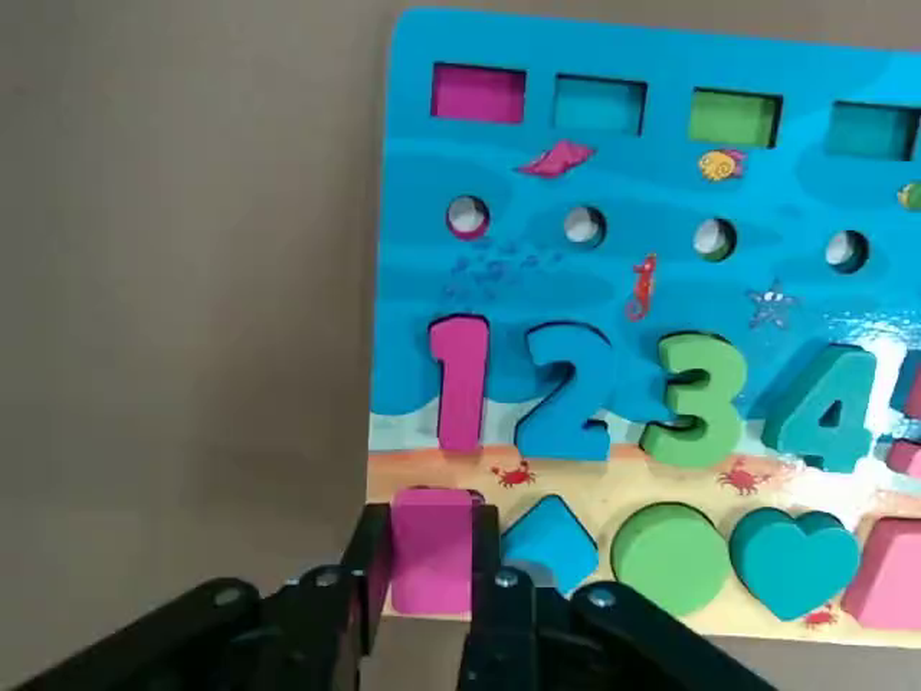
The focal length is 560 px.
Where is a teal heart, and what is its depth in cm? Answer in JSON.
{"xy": [795, 562], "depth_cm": 16.6}
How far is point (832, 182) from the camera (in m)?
0.15
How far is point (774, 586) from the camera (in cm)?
16.7
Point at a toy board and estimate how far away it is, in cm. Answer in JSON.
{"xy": [648, 315], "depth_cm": 15.7}
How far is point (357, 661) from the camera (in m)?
0.12
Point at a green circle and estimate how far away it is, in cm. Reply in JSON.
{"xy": [669, 553], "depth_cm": 16.5}
